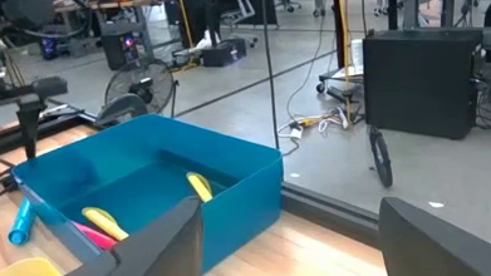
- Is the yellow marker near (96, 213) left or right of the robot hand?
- left
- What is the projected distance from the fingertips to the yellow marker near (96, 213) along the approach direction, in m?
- approximately 0.282 m
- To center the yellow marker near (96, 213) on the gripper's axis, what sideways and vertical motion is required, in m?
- 0.179 m left; 0.162 m down
